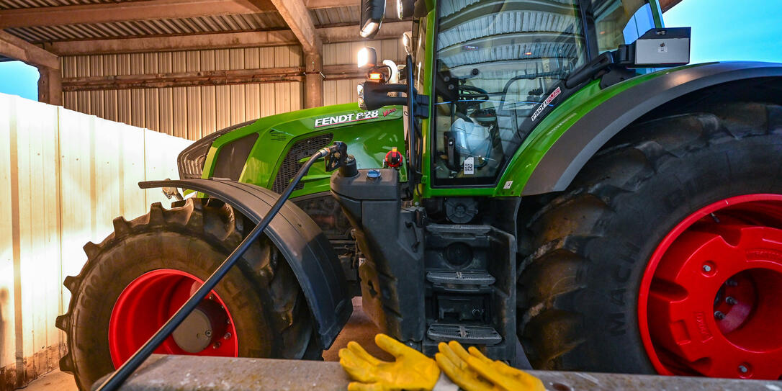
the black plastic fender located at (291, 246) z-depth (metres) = 2.2
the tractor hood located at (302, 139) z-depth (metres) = 3.1
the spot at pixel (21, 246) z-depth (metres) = 3.2
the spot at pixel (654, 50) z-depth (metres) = 2.2
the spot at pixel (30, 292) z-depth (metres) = 3.2
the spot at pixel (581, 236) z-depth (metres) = 2.1
